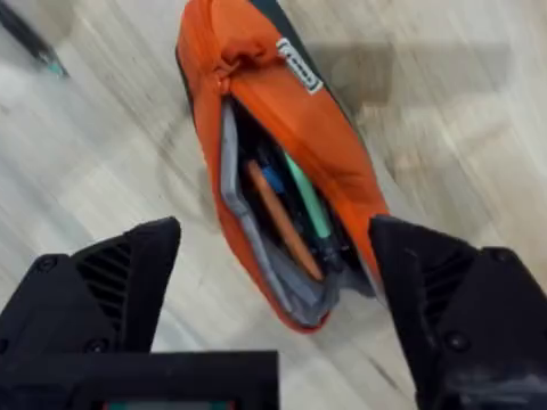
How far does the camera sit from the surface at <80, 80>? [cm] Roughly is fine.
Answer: around 30 centimetres
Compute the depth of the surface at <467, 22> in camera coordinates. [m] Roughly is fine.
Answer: around 0.28 metres
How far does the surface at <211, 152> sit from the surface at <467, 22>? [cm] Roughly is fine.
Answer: around 19 centimetres
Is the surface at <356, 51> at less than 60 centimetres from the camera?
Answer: yes
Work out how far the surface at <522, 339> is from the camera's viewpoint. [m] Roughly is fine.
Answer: around 0.11 metres
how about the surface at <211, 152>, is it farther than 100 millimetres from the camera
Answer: yes
